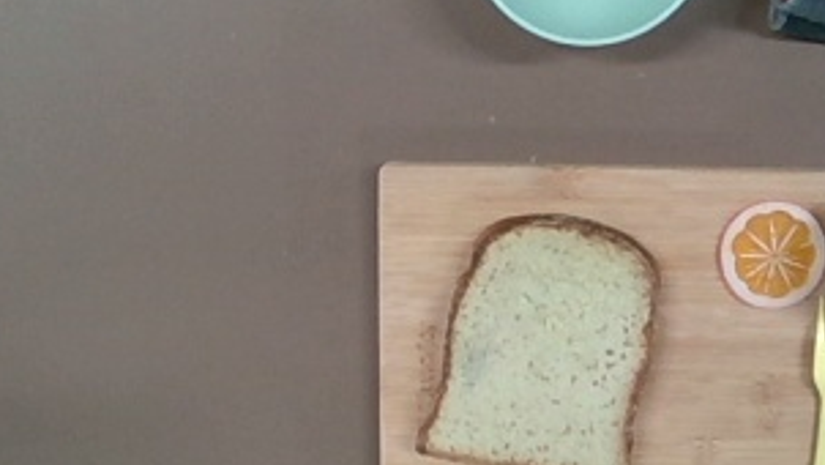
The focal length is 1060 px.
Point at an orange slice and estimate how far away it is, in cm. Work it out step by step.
Position in the image: (771, 247)
Opposite edges: (773, 203), (773, 307)
Size in pixels = 307 − 203 = 104 px
True size ≈ 5.7 cm
Distance from the camera = focal length × true size ÷ size in pixels = 1060 × 5.7 ÷ 104 = 58.1 cm
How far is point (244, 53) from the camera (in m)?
0.575
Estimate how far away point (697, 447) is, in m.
0.592
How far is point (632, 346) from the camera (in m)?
0.579
